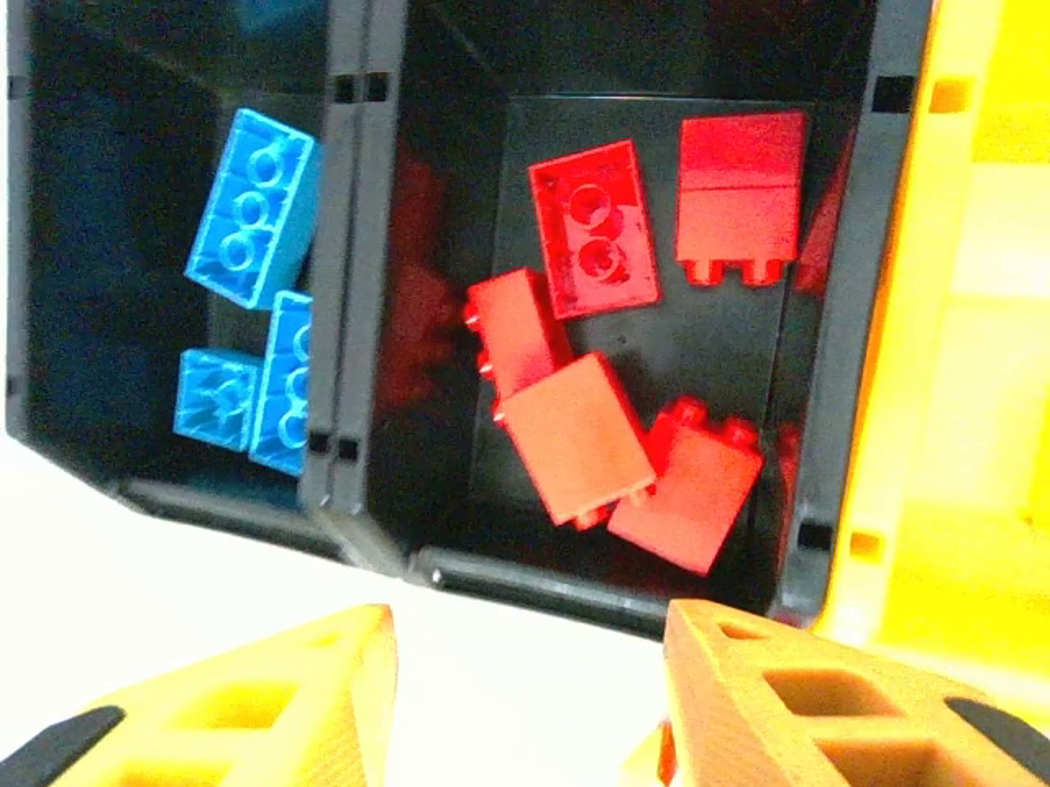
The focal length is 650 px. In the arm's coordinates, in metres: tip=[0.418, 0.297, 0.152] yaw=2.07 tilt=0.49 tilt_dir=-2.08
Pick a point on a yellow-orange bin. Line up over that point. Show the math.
Yellow-orange bin: at (985, 328)
Going straight down, the gripper lands at: (611, 508)
Error right in the picture ≈ 0.104 m
Error up in the picture ≈ 0.048 m
Picture right, in the arm's axes = (cos(yaw), sin(yaw)) = (cos(2.07), sin(2.07)) = (-0.479, 0.878)
Picture up, in the arm's axes = (-sin(yaw), cos(yaw)) = (-0.878, -0.479)
Move = error right × picture right + error up × picture up = 0.104 × (-0.479, 0.878) + 0.048 × (-0.878, -0.479) = (-0.092, 0.068) m
Target = tip + move = (0.418, 0.297) + (-0.092, 0.068) = (0.326, 0.365) m
Distance to move = √((-0.092)² + 0.068²) = 0.114 m
Lined up to begin with (within 0.02 m)? 0.114 ≥ 0.02, so no
